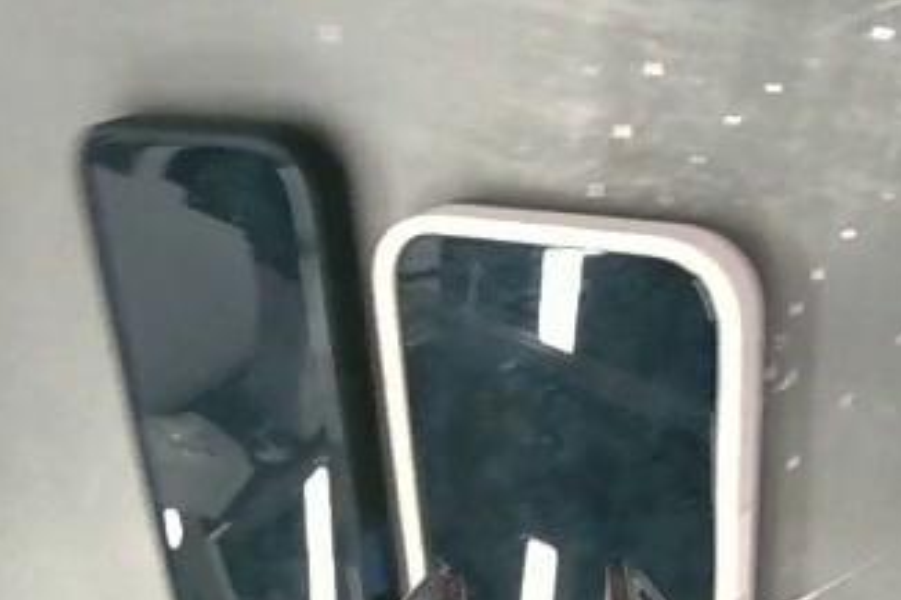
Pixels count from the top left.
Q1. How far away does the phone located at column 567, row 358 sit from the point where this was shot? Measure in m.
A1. 0.20

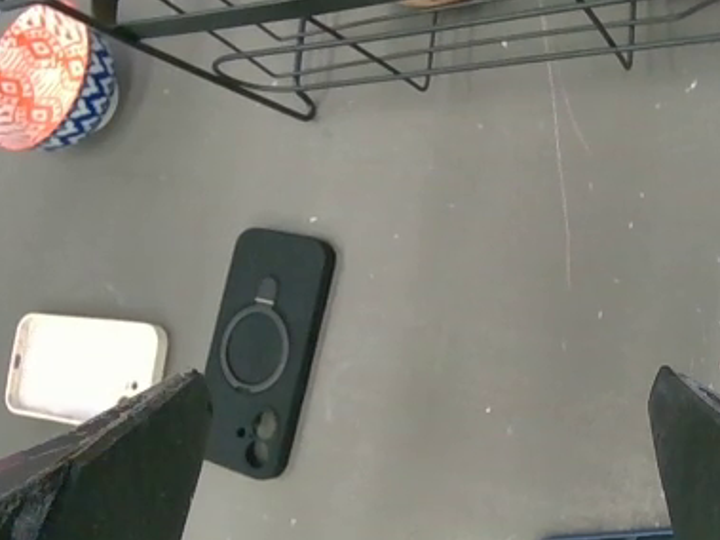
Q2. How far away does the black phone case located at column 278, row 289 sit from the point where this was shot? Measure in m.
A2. 0.46

